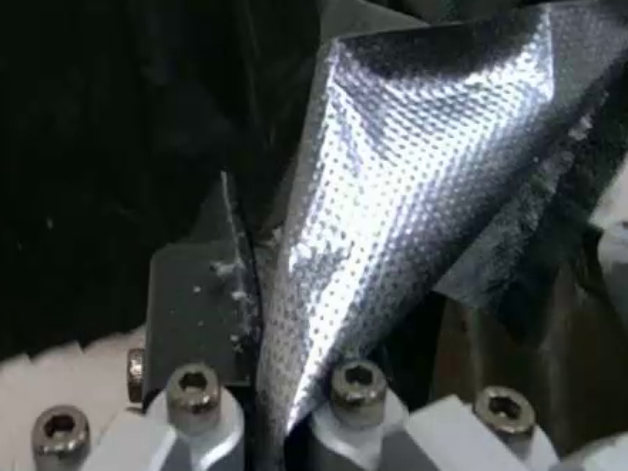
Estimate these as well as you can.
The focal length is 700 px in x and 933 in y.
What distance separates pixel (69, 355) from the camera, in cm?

51.1 centimeters

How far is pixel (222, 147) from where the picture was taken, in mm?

498 millimeters

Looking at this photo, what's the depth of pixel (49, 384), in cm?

50.8 centimeters

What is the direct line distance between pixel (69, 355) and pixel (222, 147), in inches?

6.6 inches

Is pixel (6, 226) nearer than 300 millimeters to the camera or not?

no

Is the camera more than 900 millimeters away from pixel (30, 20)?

no

